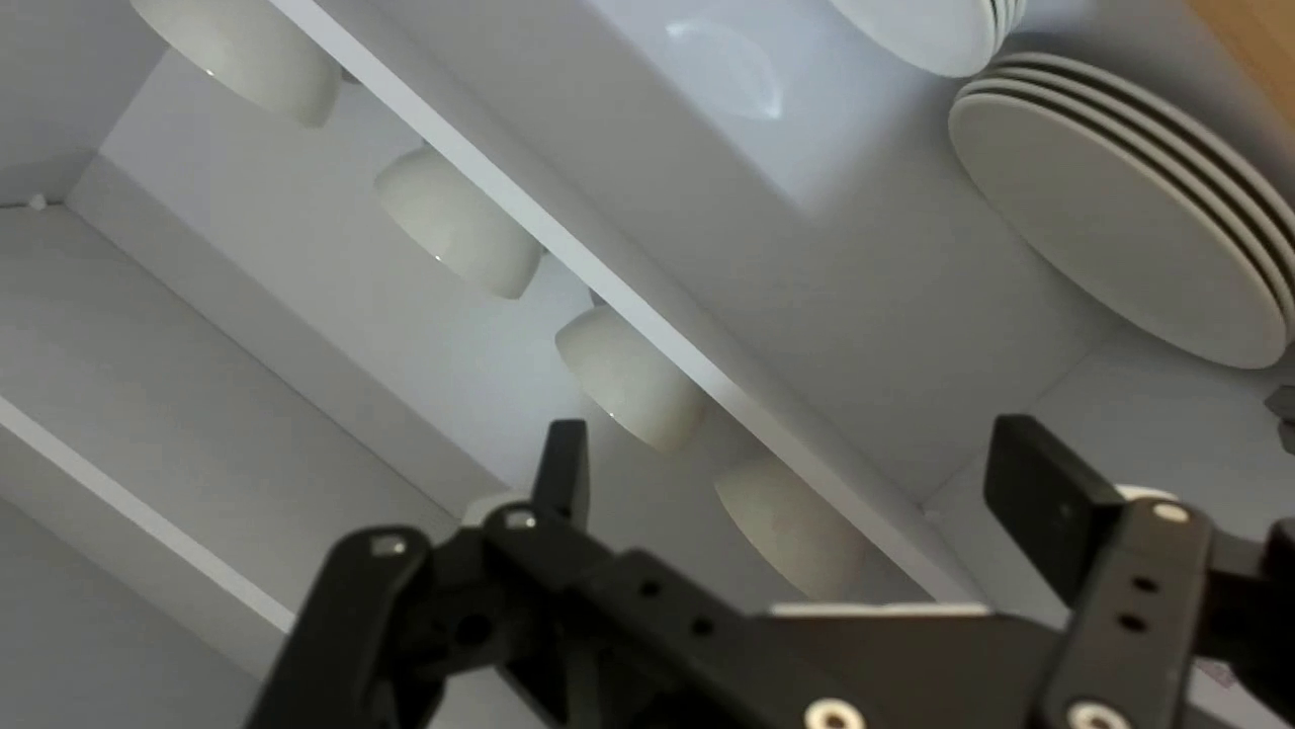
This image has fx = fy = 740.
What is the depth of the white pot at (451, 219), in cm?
52.7
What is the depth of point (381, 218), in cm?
65.8
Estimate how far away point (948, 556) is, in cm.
58.8
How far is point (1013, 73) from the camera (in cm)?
46.8
